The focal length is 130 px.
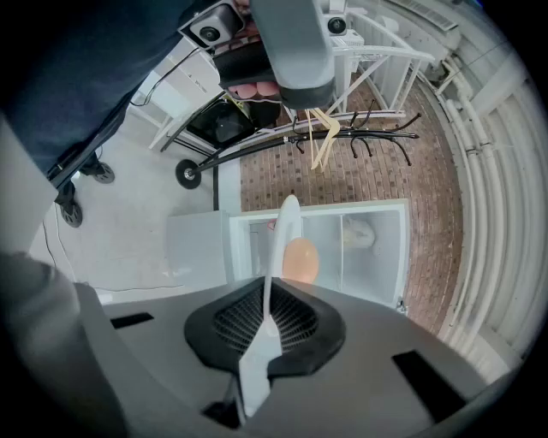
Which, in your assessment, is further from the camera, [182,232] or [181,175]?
[181,175]

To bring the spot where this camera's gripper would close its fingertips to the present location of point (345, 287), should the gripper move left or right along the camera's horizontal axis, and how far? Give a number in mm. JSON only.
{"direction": "right", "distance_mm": 404}

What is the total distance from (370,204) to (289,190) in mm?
764

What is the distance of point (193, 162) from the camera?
45.57 inches

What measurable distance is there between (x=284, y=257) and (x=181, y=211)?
1262 millimetres

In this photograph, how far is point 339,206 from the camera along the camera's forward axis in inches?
18.83

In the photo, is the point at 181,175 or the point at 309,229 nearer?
the point at 309,229

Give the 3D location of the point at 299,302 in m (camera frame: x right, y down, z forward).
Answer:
(0.016, 0.053, 0.071)

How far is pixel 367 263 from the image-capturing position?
2.319ft

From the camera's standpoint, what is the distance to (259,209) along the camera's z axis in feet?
4.063

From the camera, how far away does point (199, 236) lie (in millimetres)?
699

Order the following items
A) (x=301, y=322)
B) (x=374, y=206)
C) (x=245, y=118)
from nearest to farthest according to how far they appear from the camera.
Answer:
(x=301, y=322)
(x=374, y=206)
(x=245, y=118)

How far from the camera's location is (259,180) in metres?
1.257

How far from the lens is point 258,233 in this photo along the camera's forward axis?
74.8 cm

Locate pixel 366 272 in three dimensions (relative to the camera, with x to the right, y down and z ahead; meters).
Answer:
(0.612, 0.370, 0.712)

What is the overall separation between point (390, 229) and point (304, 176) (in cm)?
79.6

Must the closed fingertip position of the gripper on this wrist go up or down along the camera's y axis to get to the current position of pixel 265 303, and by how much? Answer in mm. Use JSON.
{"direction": "down", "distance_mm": 20}

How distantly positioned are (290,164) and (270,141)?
41.3 cm

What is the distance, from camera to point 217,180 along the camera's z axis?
1426 millimetres

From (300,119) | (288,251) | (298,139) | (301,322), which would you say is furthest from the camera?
(300,119)

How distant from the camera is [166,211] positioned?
925 mm

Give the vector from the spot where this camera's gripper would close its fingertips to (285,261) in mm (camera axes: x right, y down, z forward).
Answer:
(19, -7, 23)

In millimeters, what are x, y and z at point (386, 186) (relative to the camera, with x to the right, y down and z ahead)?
(896, -244, 820)

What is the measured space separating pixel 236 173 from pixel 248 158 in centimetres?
20.6

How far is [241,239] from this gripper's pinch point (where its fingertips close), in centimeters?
61.9

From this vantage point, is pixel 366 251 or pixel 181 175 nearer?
pixel 366 251

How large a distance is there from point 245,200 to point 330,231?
862 millimetres
